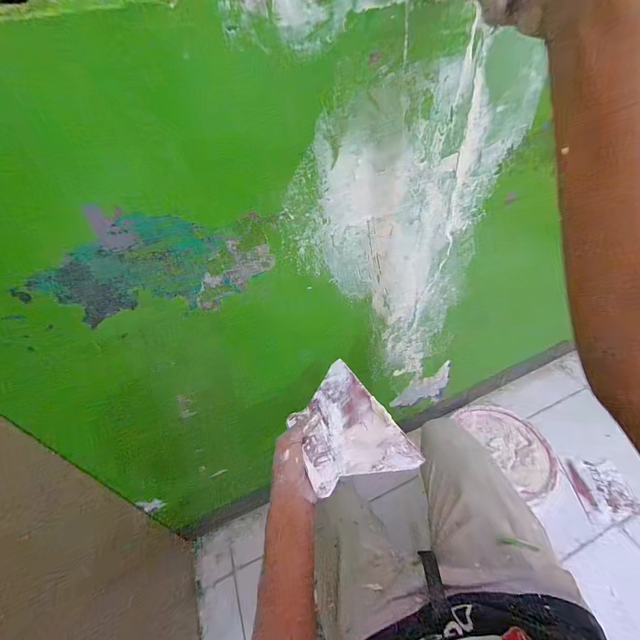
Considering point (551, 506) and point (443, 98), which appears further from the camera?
point (551, 506)

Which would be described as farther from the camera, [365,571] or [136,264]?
[365,571]

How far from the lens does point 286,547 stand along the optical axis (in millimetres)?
381

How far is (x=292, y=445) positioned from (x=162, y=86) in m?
0.429

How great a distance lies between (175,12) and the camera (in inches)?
11.10

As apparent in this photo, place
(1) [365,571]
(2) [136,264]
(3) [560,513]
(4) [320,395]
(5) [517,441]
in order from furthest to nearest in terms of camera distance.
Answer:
(5) [517,441]
(3) [560,513]
(1) [365,571]
(4) [320,395]
(2) [136,264]

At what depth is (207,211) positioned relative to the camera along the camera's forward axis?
395 mm

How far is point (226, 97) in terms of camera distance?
336mm

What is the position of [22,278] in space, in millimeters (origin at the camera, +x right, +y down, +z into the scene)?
(-330, -46, 354)

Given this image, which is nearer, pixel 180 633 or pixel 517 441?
pixel 180 633

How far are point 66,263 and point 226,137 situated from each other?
0.231m

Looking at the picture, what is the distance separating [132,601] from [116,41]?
91.1 centimetres

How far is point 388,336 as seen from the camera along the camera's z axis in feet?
2.242

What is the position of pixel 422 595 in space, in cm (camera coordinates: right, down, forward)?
(16.9, 45.2, 52.4)

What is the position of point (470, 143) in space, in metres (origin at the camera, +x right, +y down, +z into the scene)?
(0.228, -0.267, 0.483)

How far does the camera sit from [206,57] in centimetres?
31.1

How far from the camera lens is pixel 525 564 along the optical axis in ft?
1.614

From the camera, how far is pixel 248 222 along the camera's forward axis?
42.2 centimetres

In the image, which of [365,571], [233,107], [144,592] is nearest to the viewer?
[233,107]

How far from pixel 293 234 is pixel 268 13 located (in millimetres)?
227

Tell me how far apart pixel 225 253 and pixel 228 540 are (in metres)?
0.804

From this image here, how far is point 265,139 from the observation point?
37.2cm

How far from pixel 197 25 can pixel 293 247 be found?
249mm
